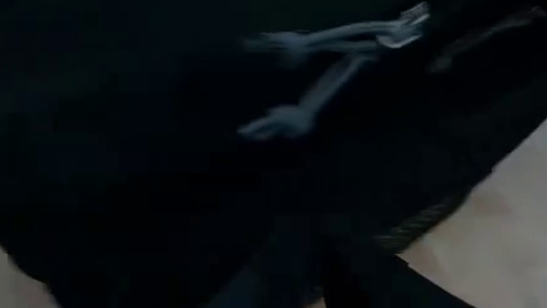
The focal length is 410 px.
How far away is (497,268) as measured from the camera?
26.8cm

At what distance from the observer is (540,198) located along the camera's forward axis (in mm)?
296

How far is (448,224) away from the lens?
0.932 feet

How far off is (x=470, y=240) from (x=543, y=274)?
1.96 inches

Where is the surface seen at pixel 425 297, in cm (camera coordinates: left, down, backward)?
(-2.3, 2.2, -6.2)

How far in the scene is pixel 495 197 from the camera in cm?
29.6

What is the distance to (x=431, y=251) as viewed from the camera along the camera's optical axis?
272 mm

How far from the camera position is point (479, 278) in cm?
26.4

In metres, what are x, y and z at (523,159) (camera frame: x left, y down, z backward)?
(-0.194, 0.005, -0.314)

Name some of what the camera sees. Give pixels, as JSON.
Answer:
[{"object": "backpack", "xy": [182, 120]}]

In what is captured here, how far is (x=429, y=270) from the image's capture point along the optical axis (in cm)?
26.5

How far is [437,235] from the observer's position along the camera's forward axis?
0.915 ft

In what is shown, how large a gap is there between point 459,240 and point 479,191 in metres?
0.045
